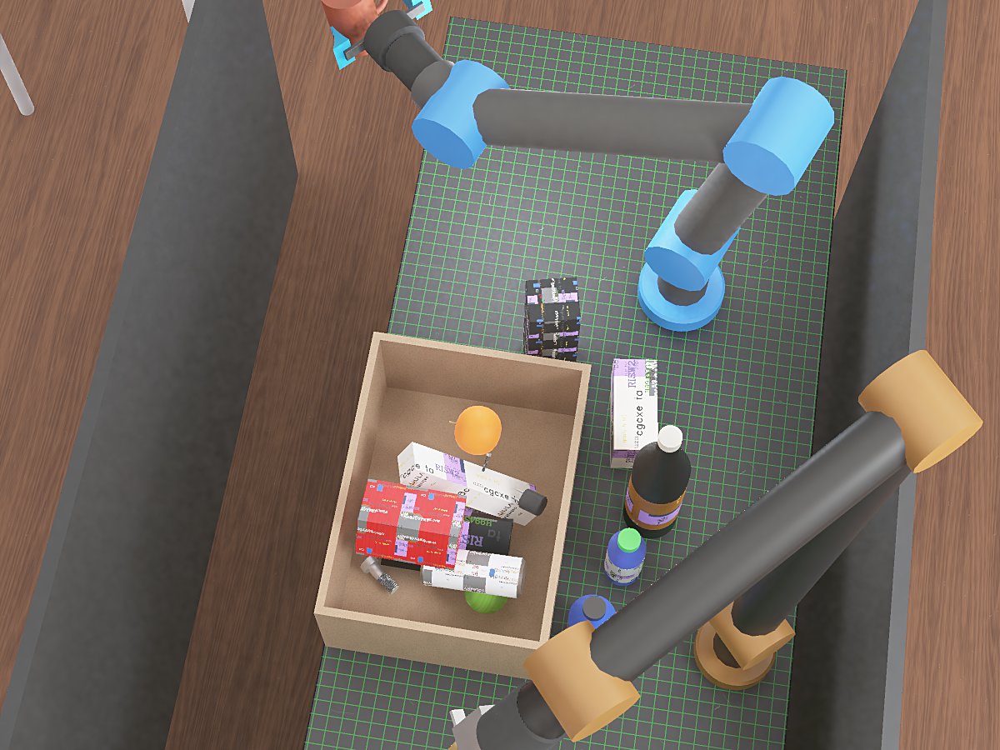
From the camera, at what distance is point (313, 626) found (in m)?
2.987

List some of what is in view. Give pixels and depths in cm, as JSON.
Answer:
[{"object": "box", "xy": [410, 524], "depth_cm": 219.7}, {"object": "plug", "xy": [532, 502], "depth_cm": 230.1}]

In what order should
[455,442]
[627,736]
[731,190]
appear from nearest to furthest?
[731,190] → [627,736] → [455,442]

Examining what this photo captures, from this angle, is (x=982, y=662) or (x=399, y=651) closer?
(x=399, y=651)

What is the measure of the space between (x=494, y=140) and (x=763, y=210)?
574 mm

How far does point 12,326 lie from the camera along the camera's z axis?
320.9cm

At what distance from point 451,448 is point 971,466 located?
1.131 metres

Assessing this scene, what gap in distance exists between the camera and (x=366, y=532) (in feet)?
7.247

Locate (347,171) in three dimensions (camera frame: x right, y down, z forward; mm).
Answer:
(-296, -396, 3342)

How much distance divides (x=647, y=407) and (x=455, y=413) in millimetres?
281

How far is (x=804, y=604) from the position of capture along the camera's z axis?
9.241 ft

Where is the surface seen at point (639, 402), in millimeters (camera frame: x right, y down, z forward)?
(196, 39, 2407)

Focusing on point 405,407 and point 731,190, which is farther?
point 405,407

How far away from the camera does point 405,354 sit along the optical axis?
7.785 ft

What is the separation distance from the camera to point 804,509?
167.5 cm

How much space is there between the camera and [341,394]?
3.158 metres

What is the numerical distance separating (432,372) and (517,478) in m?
0.194

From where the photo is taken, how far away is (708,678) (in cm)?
232.1
